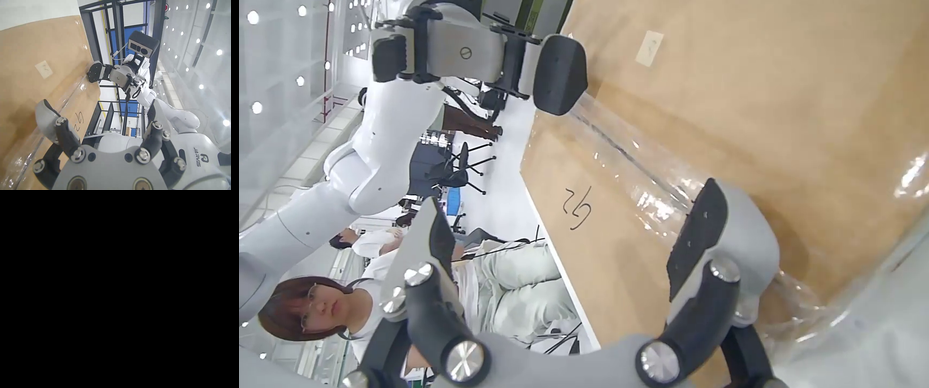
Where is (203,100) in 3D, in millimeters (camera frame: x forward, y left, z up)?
(3354, -3869, -172)

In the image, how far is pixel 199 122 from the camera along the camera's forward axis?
1.503ft

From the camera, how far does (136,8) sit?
78.05 inches

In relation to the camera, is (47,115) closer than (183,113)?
Yes

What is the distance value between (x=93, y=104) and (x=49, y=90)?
0.517 ft

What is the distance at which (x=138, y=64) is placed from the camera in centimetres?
28.3

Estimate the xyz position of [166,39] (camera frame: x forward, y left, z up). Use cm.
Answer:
(479.8, -324.3, 330.7)

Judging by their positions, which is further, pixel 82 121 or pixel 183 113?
pixel 183 113

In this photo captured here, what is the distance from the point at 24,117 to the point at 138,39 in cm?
24.6

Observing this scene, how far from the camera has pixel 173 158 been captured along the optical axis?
0.207ft

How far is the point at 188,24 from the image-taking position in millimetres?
3459

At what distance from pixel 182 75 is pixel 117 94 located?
359.4 cm

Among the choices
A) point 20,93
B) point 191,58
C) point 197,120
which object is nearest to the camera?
point 20,93

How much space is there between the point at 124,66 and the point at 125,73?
1.61 inches

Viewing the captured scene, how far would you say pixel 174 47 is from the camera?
4.438 metres

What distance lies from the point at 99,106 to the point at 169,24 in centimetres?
592.5

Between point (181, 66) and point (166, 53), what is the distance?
1.300m

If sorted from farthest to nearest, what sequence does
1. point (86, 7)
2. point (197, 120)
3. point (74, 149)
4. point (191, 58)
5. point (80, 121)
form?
point (191, 58), point (86, 7), point (197, 120), point (80, 121), point (74, 149)

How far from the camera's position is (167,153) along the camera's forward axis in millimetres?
68

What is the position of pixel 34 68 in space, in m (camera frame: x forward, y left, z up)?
(0.101, 0.093, 0.034)

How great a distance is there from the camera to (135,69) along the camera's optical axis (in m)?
0.287

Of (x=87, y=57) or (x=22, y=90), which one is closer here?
(x=22, y=90)

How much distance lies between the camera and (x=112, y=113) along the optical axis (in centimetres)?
182.0
